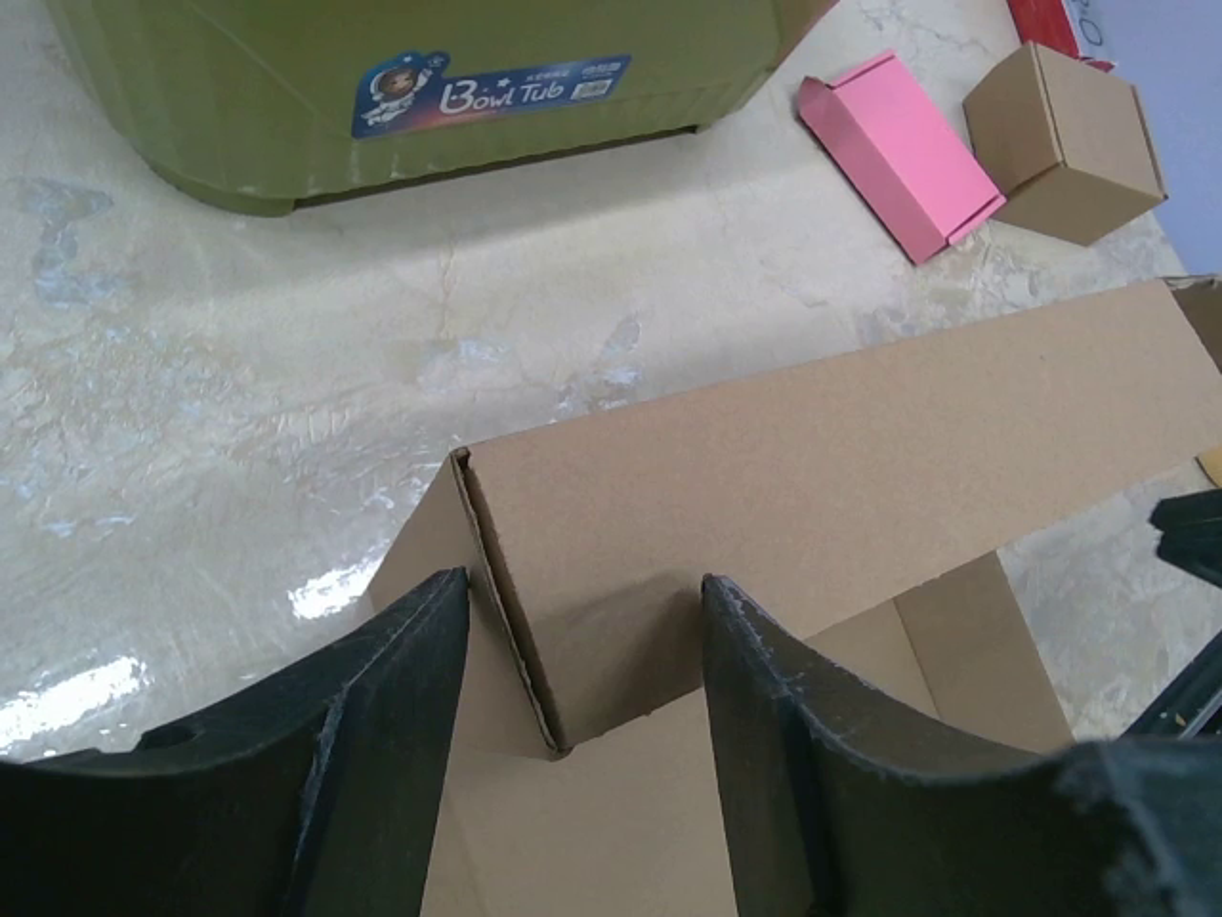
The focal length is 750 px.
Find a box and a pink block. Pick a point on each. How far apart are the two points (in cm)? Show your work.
Box: at (1058, 128), depth ~ 48.9 cm
Pink block: at (875, 119), depth ~ 47.0 cm
Gap across the image ~ 12.9 cm
Depth gap = 48.9 - 47.0 = 1.9 cm
Straight-line distance = sqrt(gap across the image**2 + depth gap**2) = sqrt(12.9**2 + 1.9**2) = 13.0 cm
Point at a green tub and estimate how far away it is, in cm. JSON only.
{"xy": [264, 106], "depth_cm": 24.7}
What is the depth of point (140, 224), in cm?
30.1
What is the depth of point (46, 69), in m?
0.304
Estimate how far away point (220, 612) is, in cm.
27.5
